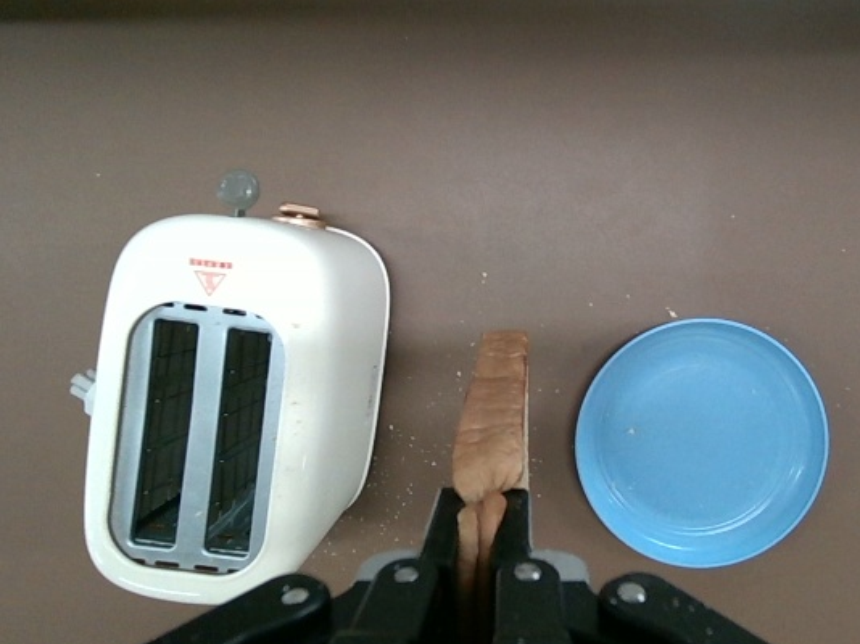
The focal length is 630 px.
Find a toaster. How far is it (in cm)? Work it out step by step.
Pixel: (231, 395)
Endpoints: (191, 601), (255, 218)
Size in pixels = √((255 − 191)² + (601 − 218)²) = 388 px
Real size ≈ 21.8 cm
Depth = focal length × real size ÷ size in pixels = 630 × 21.8 ÷ 388 = 35.4 cm
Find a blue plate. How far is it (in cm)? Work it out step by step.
Pixel: (702, 441)
Endpoints: (612, 532), (790, 354)
Size in pixels = √((790 − 612)² + (532 − 354)²) = 252 px
Real size ≈ 19.8 cm
Depth = focal length × real size ÷ size in pixels = 630 × 19.8 ÷ 252 = 49.5 cm
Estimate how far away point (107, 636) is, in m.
0.512
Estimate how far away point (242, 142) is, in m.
0.499
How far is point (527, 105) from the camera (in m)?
0.502
